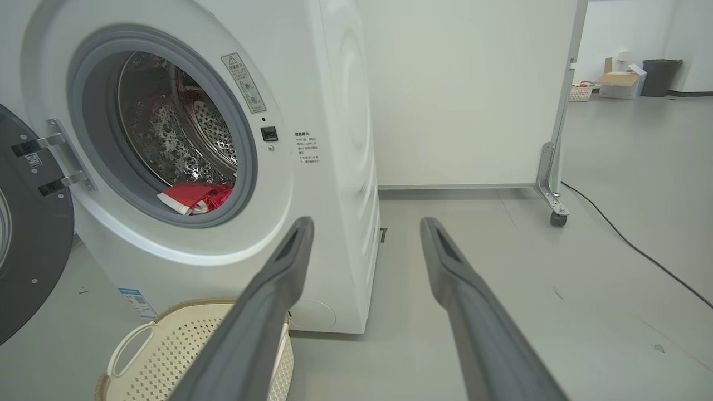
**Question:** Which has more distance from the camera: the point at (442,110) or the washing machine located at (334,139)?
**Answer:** point at (442,110)

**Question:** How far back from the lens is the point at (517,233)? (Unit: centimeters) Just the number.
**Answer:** 87.8

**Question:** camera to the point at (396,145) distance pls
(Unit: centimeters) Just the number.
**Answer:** 101.6

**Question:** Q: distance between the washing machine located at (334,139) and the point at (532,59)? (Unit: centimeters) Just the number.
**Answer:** 78.6

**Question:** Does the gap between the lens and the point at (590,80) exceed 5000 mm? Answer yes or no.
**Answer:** no

